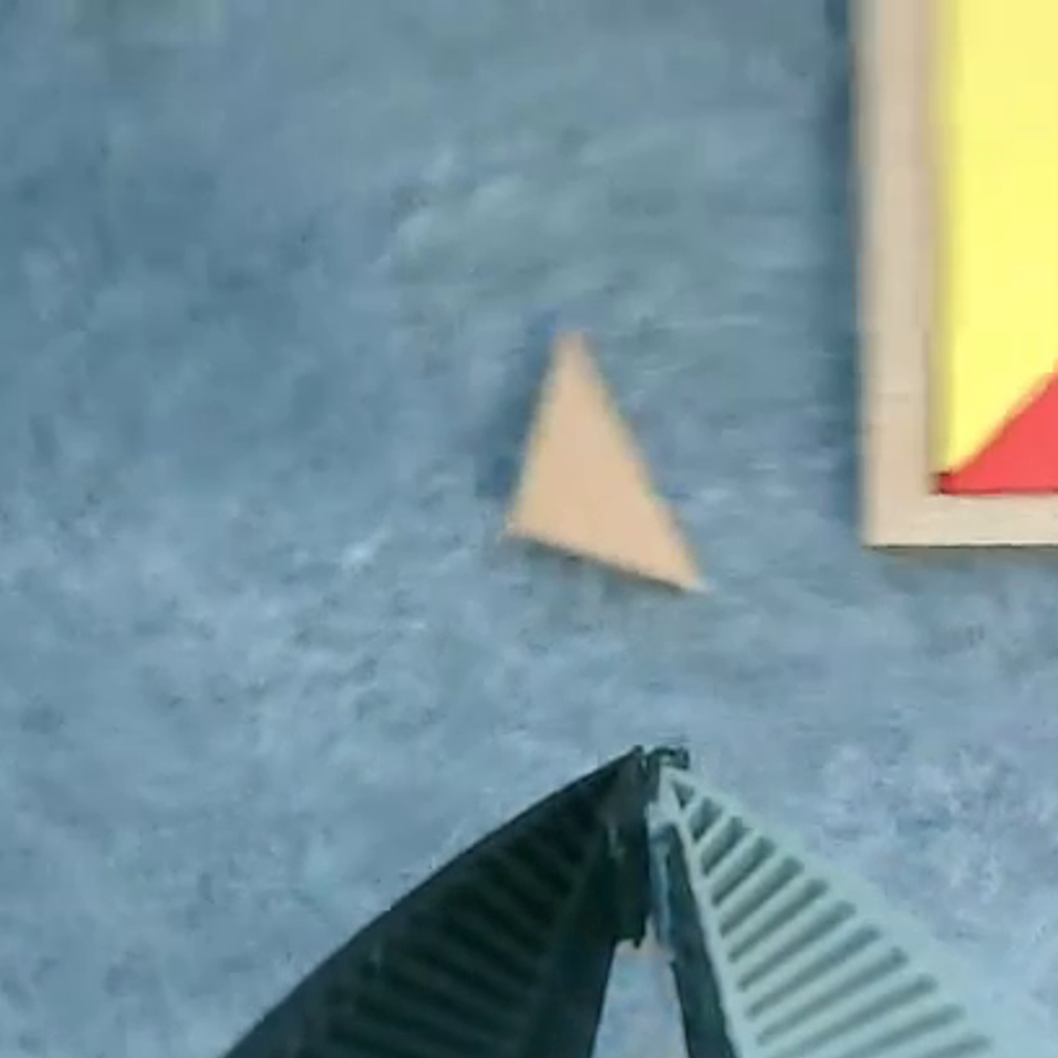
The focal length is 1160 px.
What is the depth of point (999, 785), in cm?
21.1
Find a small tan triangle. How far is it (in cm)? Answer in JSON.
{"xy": [596, 487], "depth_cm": 19.8}
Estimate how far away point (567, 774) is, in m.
0.218
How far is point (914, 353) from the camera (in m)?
0.180
